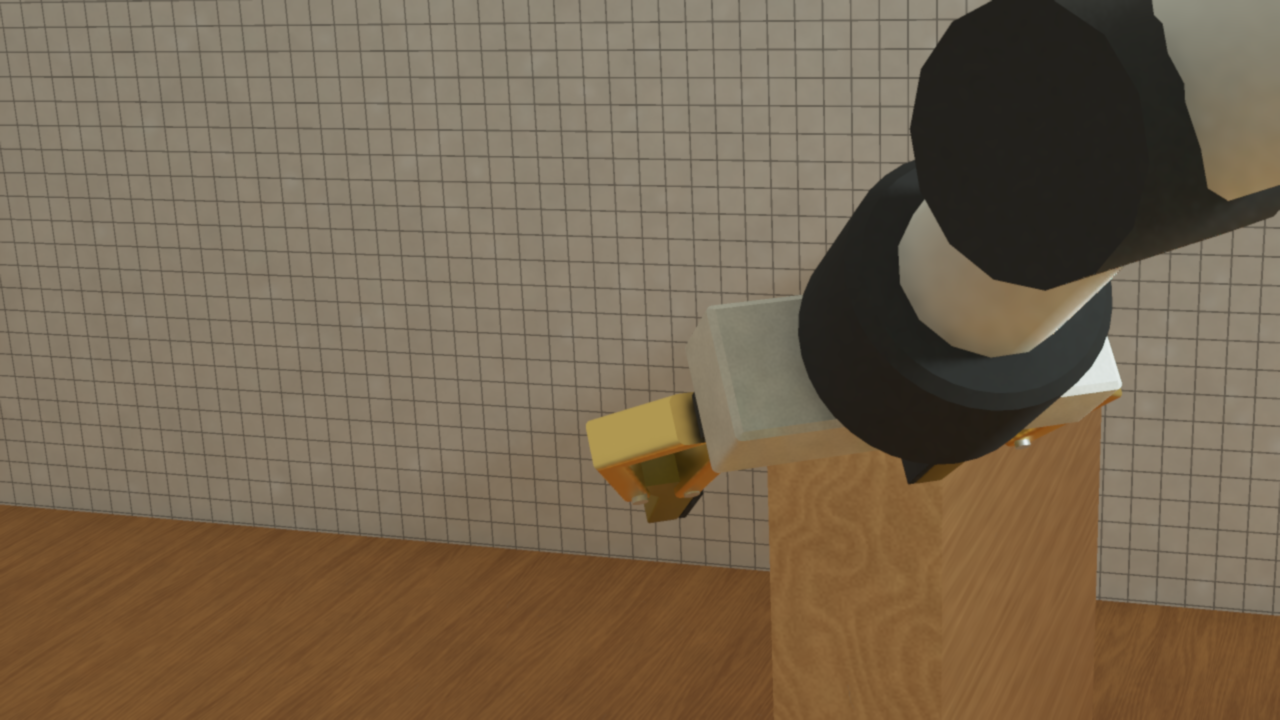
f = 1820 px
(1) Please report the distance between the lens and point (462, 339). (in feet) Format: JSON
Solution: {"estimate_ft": 8.5}
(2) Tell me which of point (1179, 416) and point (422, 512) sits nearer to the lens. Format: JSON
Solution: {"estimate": "point (1179, 416)"}
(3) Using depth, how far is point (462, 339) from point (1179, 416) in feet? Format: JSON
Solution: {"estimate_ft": 3.2}
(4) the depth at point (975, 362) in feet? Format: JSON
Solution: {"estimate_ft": 1.3}
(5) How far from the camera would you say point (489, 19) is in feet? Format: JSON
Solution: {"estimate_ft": 8.0}
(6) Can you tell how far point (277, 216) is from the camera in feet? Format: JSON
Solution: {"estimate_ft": 8.6}
